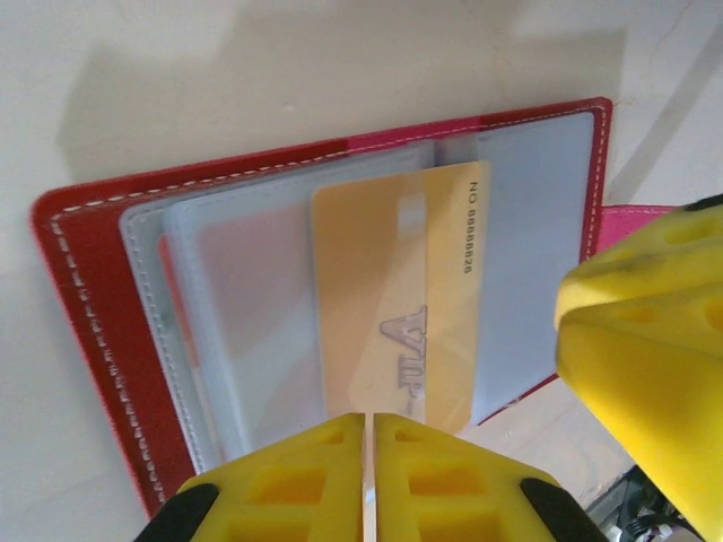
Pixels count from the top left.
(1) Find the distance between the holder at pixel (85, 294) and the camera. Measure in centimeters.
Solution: I'd say 7.7 cm.
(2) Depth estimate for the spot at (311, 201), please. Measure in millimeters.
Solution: 93 mm, roughly.
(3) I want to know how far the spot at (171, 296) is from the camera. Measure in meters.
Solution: Approximately 0.084 m.
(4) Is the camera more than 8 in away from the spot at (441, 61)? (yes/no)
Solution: no
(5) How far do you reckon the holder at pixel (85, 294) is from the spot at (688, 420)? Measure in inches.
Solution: I get 3.9 in.
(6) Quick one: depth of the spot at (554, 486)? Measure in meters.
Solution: Roughly 0.062 m from the viewpoint.
